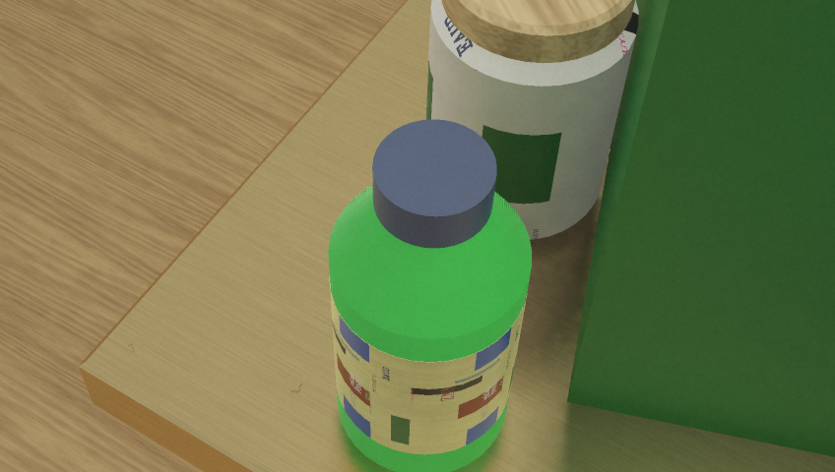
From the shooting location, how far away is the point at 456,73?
0.37 metres

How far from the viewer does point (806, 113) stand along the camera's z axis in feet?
0.89

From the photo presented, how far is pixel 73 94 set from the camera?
1.68 metres

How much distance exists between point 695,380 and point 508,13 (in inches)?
4.76

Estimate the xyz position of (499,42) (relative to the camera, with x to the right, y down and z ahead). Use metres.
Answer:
(0.023, -0.055, 0.354)

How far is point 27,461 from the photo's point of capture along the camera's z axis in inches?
53.75

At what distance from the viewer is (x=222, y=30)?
175.2cm

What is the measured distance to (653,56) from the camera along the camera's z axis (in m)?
0.27

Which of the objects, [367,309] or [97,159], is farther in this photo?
[97,159]

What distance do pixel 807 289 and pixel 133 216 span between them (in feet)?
4.34

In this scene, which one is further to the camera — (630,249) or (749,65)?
(630,249)

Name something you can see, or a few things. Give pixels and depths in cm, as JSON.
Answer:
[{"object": "bottle", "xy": [427, 301], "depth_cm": 30.9}]

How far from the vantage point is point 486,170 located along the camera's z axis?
299 millimetres

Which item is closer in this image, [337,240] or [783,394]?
[337,240]

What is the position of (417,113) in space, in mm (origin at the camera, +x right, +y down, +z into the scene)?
(0, -46, 464)

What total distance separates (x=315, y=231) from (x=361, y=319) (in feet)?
0.39

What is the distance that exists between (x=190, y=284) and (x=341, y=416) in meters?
0.07

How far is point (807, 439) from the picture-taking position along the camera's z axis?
38.1 centimetres
